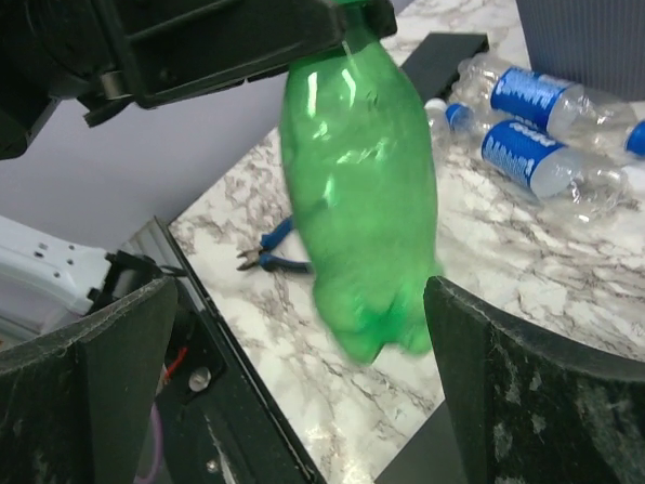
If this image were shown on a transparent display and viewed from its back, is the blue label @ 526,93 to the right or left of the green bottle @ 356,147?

Left

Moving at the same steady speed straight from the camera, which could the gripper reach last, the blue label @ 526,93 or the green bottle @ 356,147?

The blue label

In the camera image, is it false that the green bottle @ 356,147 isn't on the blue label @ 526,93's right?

No

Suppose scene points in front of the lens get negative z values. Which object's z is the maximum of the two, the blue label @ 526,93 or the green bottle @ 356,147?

The green bottle

